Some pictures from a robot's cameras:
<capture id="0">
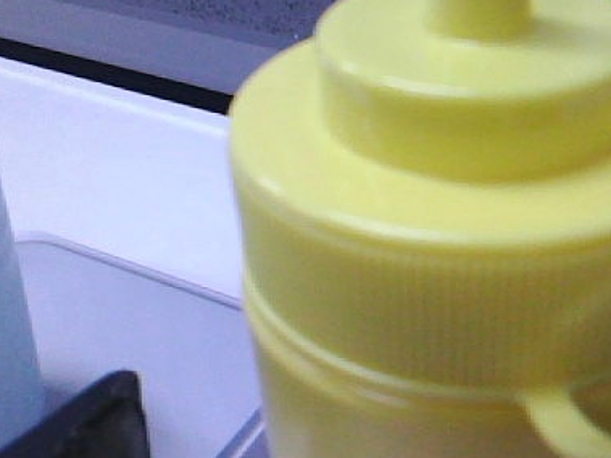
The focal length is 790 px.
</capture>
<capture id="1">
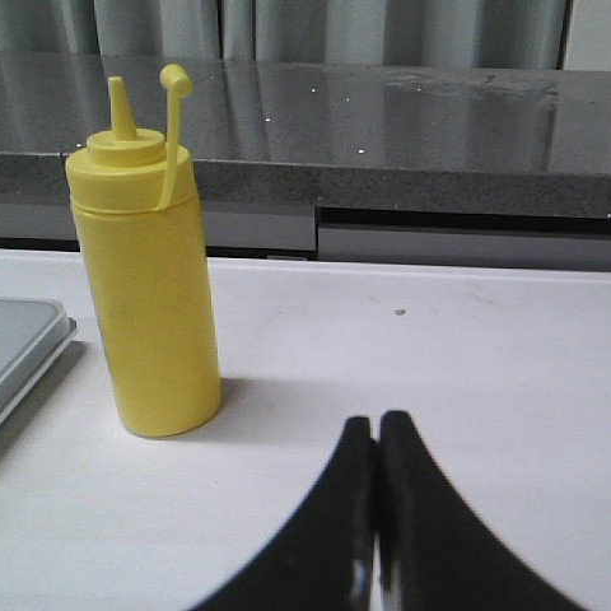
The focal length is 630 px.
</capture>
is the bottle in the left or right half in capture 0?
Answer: right
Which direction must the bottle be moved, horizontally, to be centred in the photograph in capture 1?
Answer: right
